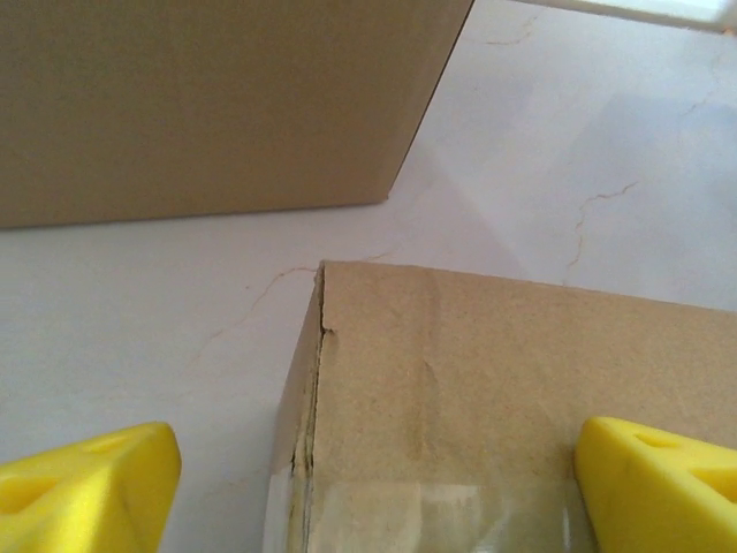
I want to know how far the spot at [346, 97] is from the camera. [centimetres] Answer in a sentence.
It's roughly 21 centimeters from the lens.

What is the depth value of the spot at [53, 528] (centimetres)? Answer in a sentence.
That's 6 centimeters.

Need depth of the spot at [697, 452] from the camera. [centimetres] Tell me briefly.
Around 7 centimeters.

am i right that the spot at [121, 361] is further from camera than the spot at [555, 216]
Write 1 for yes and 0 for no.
0

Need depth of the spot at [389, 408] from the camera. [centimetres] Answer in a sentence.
Its depth is about 9 centimeters.

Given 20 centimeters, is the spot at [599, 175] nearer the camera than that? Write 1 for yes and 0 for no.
0

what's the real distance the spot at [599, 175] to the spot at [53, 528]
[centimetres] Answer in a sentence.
My estimate is 40 centimeters.

